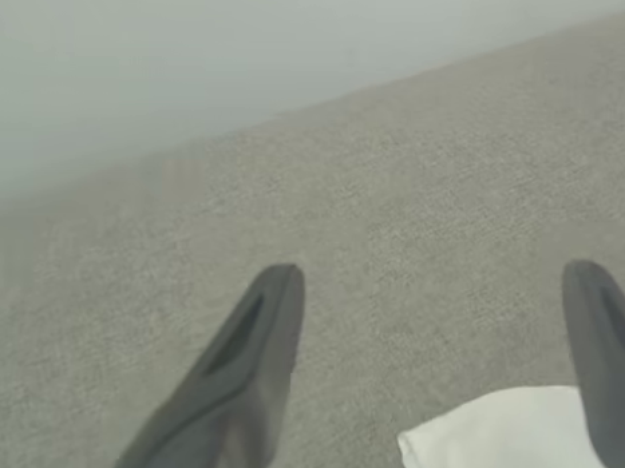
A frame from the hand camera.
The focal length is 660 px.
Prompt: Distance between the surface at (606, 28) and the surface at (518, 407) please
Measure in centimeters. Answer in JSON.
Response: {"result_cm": 33.3}

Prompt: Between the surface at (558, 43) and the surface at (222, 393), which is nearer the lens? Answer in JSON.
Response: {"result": "surface at (222, 393)"}

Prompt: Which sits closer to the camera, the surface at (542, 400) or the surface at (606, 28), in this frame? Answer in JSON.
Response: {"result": "surface at (542, 400)"}

